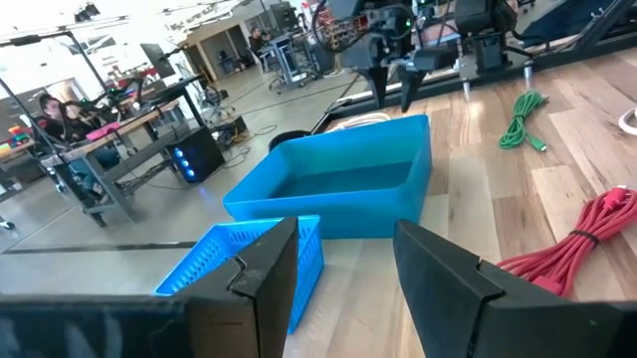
the blue basket at 229,238 lateral offset:
Left 12.0 cm.
the blue basket at 229,238 distance along gripper axis:
24.1 cm.
